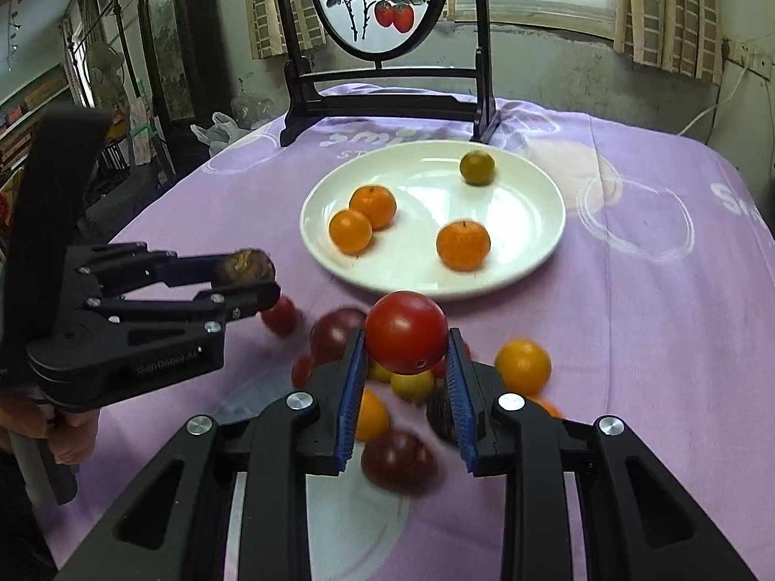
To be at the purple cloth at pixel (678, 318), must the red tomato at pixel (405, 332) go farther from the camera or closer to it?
farther

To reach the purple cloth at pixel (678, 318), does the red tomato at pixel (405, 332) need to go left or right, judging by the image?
right

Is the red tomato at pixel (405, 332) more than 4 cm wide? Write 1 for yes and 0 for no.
0

